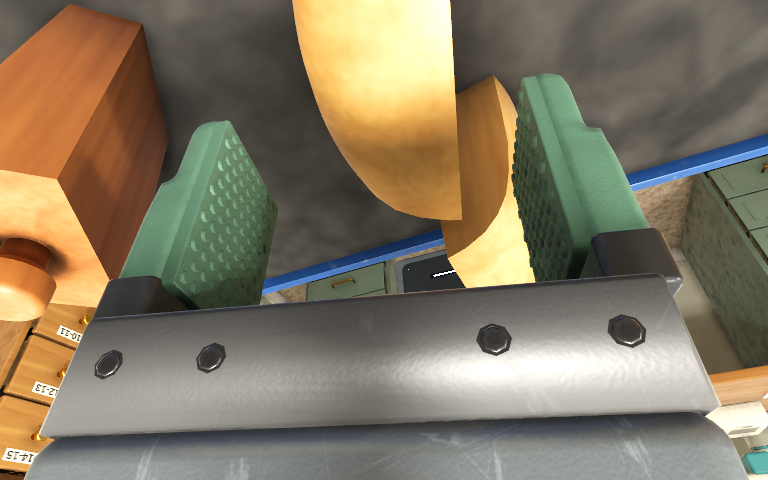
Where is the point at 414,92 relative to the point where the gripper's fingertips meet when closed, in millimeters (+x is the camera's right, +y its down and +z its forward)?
(9, -16, -5)

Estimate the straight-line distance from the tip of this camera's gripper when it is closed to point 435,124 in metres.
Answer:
0.020

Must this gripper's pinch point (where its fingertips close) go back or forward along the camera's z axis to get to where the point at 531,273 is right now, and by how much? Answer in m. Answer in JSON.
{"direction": "forward", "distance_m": 0.087}

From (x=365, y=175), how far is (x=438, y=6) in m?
0.067

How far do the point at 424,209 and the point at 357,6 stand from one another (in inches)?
3.01

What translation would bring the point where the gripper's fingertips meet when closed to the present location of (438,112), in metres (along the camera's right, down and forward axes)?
(0.017, -0.012, 0.001)

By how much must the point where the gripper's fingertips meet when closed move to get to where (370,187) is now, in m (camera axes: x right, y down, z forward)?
(-0.004, 0.005, 0.041)

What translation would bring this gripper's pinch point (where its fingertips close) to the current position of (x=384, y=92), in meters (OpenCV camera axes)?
(0.001, -0.016, -0.005)

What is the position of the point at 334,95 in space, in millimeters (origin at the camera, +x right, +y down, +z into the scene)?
(-15, -44, 133)

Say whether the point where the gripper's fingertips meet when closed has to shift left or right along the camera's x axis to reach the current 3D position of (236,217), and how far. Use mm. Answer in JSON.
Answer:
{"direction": "left", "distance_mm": 38}

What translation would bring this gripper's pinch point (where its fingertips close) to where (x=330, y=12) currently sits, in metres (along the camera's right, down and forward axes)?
(-0.013, -0.034, -0.014)

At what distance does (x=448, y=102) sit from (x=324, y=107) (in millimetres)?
42

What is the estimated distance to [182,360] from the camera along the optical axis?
0.069 metres

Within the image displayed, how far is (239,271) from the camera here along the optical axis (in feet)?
0.377

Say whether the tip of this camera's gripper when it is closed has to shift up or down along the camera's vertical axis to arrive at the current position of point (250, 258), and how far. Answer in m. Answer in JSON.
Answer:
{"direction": "down", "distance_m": 0.031}

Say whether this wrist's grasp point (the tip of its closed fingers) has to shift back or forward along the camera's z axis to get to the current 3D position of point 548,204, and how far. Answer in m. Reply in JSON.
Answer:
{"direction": "back", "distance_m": 0.037}

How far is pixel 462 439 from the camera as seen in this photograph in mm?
55

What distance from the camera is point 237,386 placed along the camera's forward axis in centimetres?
6.5

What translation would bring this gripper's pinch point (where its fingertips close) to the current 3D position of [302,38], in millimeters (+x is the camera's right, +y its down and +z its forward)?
(-24, -36, 5)

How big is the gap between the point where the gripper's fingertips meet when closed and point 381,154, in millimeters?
15
